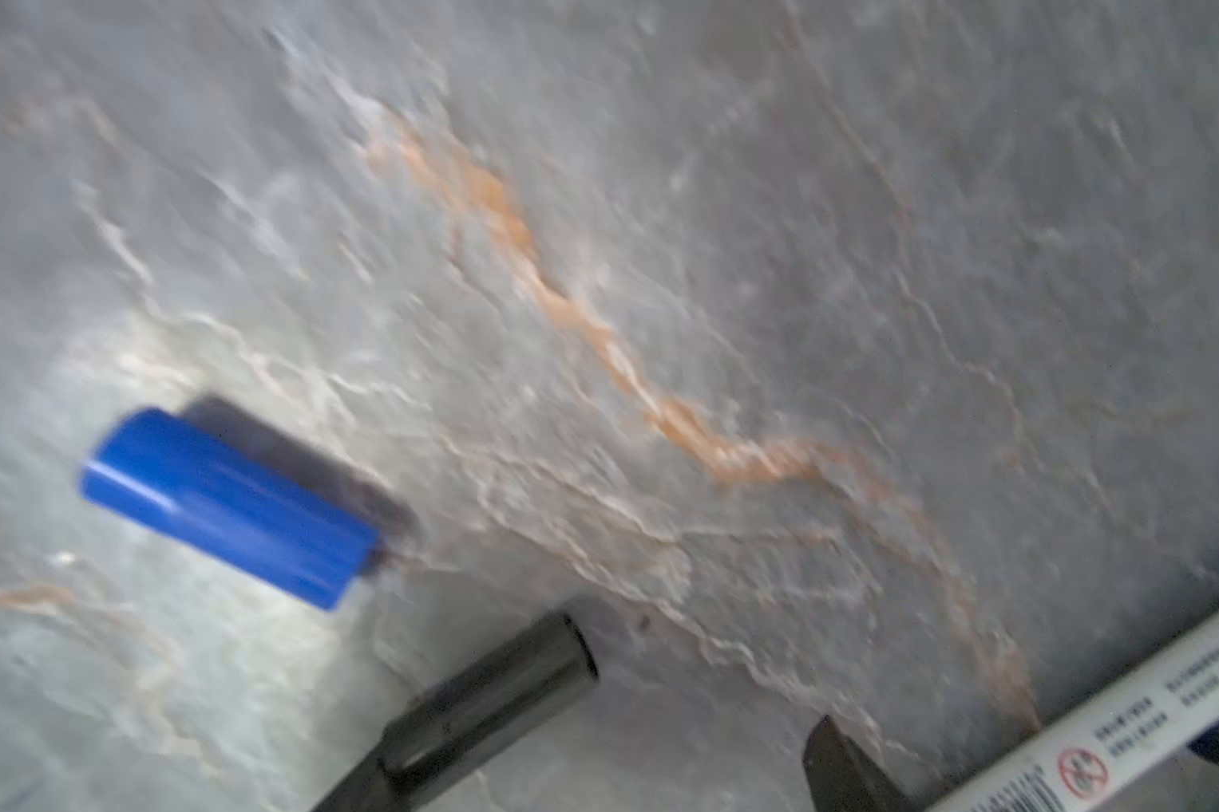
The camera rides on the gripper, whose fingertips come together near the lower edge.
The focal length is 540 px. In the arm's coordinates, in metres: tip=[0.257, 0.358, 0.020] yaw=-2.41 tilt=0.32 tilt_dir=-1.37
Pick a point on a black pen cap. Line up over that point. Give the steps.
Black pen cap: pixel (502, 704)
Going straight down, the gripper lands at: (601, 735)
Offset right in the image ≈ -0.018 m
Offset up in the image ≈ 0.013 m
Image right, in the arm's axes = (cos(yaw), sin(yaw)) = (cos(-2.41), sin(-2.41)) = (-0.744, -0.668)
Image up, in the arm's axes = (-sin(yaw), cos(yaw)) = (0.668, -0.744)
Move = offset right · image right + offset up · image up = -0.018 · (-0.744, -0.668) + 0.013 · (0.668, -0.744) = (0.022, 0.002) m
New position = tip + move = (0.257, 0.358) + (0.022, 0.002) = (0.279, 0.360) m
Length of the move = √(0.022² + 0.002²) = 0.022 m
Already lined up (within 0.02 m)? 0.022 ≥ 0.02, so no
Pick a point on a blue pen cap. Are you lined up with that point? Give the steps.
Blue pen cap: pixel (228, 505)
Going straight down, the gripper lands at: (601, 735)
Offset right in the image ≈ -0.053 m
Offset up in the image ≈ 0.049 m
Image right, in the arm's axes = (cos(yaw), sin(yaw)) = (cos(-2.41), sin(-2.41)) = (-0.744, -0.668)
Image up, in the arm's axes = (-sin(yaw), cos(yaw)) = (0.668, -0.744)
Move = offset right · image right + offset up · image up = -0.053 · (-0.744, -0.668) + 0.049 · (0.668, -0.744) = (0.072, -0.001) m
New position = tip + move = (0.257, 0.358) + (0.072, -0.001) = (0.329, 0.357) m
Length of the move = √(0.072² + (-0.001)²) = 0.072 m
Lined up (within 0.02 m)? 0.072 ≥ 0.02, so no
